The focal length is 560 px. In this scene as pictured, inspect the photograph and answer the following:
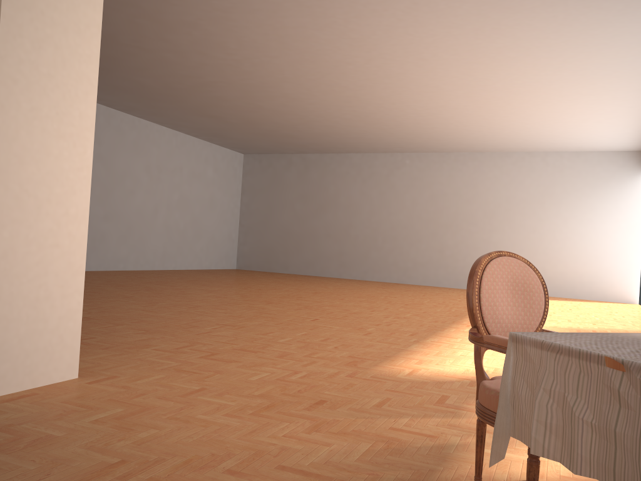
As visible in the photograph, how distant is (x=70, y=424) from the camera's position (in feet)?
8.43

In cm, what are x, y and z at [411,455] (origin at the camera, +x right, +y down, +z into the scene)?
(40, 92, 246)

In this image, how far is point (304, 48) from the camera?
8.68m

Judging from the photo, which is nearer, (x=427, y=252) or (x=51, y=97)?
(x=51, y=97)

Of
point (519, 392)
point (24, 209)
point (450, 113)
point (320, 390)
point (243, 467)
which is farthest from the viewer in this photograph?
point (450, 113)

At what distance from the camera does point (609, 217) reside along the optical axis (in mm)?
14745

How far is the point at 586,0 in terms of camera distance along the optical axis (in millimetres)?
6517

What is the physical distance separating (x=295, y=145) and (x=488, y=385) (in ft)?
50.8

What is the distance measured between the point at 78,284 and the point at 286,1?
5.09 m

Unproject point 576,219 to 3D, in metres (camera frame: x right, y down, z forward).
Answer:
(6.94, -0.75, 15.06)

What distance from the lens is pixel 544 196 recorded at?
15392mm

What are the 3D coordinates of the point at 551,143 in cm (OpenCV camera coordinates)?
(594, -268, 1429)

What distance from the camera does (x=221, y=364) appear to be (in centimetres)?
406

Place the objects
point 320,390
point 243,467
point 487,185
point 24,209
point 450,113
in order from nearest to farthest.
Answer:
point 243,467, point 24,209, point 320,390, point 450,113, point 487,185

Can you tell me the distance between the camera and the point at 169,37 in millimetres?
8578

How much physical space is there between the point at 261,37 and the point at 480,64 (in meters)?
3.50

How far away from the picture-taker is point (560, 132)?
42.9 ft

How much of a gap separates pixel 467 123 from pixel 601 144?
3918 mm

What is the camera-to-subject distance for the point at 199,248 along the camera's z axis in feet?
56.7

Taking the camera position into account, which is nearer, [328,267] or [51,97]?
[51,97]

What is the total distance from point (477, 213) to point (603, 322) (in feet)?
24.1

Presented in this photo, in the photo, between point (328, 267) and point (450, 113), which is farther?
point (328, 267)

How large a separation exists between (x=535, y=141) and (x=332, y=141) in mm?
5493
